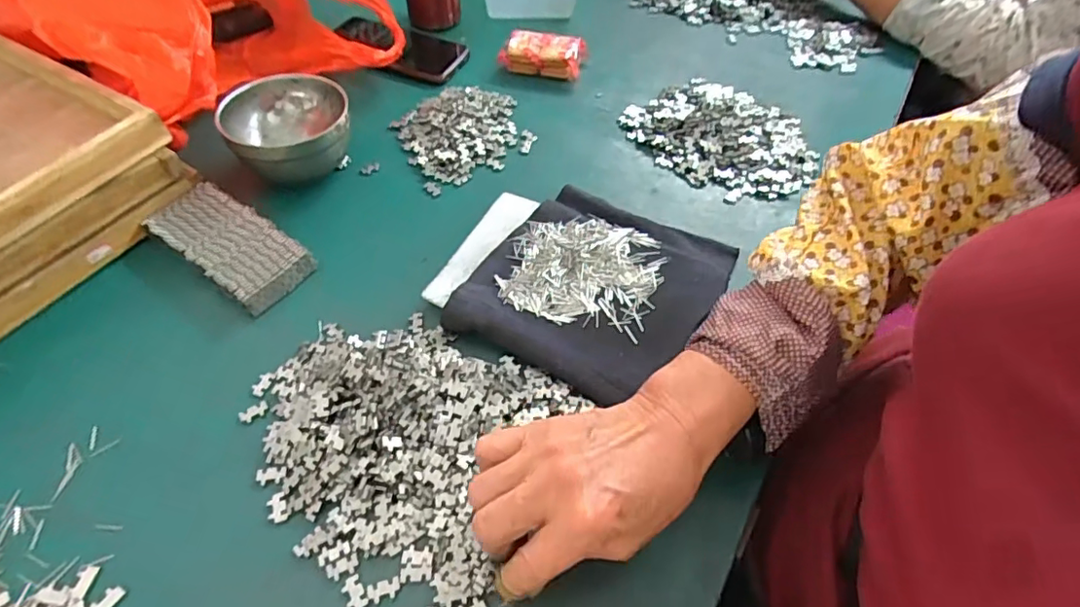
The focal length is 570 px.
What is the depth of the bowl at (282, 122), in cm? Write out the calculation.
Endpoints: (213, 122), (350, 122)
True size ≈ 12.4 cm
Size in the image = 350 - 213 = 137 px
Distance from the camera = focal length × true size / size in the image = 570 × 12.4 / 137 = 51.6 cm
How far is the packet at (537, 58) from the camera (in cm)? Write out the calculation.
Endpoints: (500, 49), (584, 61)
True size ≈ 9.6 cm
Size in the image = √((584 - 500)² + (61 - 49)²) = 85 px
Distance from the camera = focal length × true size / size in the image = 570 × 9.6 / 85 = 64.4 cm
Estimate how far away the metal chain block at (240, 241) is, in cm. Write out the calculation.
Endpoints: (177, 199), (291, 292)
True size ≈ 12.0 cm
Size in the image = √((291 - 177)² + (292 - 199)²) = 147 px
Distance from the camera = focal length × true size / size in the image = 570 × 12.0 / 147 = 46.5 cm
